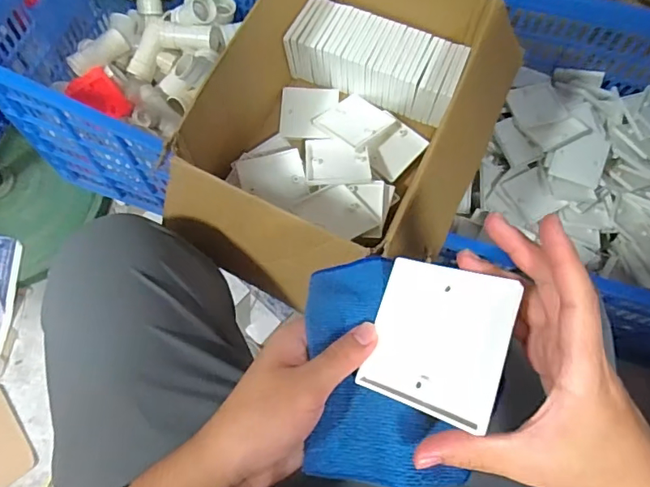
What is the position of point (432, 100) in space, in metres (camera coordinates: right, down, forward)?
(0.142, -0.190, 0.654)

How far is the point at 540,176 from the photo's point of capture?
0.838 m

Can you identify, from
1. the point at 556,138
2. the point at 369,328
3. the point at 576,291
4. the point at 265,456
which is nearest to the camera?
the point at 576,291

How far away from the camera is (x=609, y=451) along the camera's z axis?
9.99 inches

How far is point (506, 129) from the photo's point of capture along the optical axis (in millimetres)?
832

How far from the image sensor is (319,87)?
72.6 centimetres

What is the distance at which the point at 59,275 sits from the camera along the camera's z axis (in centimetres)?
44.8

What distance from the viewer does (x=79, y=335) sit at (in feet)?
1.447

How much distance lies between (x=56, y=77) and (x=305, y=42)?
0.558 meters

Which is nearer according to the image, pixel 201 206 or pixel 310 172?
pixel 201 206

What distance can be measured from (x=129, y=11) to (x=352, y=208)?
75.9 centimetres

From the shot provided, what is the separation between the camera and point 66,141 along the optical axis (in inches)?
35.12

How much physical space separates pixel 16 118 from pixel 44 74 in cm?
10.6

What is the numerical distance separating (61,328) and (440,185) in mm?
395

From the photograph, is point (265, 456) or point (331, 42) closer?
point (265, 456)

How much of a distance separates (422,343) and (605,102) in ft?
2.573

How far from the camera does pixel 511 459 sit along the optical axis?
0.264 m

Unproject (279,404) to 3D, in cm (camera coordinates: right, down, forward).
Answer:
(-2.6, 9.2, 29.1)

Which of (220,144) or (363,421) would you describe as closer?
(363,421)

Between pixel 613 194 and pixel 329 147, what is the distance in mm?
522

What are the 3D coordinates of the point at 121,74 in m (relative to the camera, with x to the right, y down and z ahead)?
(-0.406, -0.340, 0.988)

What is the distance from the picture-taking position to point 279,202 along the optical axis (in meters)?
0.642

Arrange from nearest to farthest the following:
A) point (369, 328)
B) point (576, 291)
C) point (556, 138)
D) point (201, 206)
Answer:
point (576, 291) < point (369, 328) < point (201, 206) < point (556, 138)
